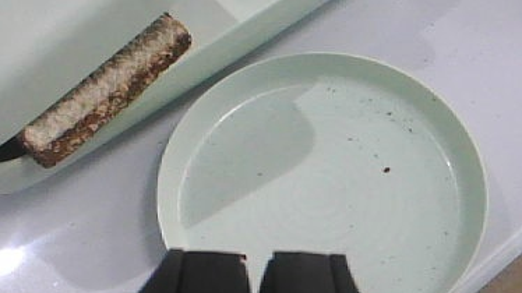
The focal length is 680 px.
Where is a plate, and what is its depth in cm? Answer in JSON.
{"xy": [310, 152], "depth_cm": 41.4}
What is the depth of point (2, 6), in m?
0.34
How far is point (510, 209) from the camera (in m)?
0.39
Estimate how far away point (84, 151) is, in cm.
39.6
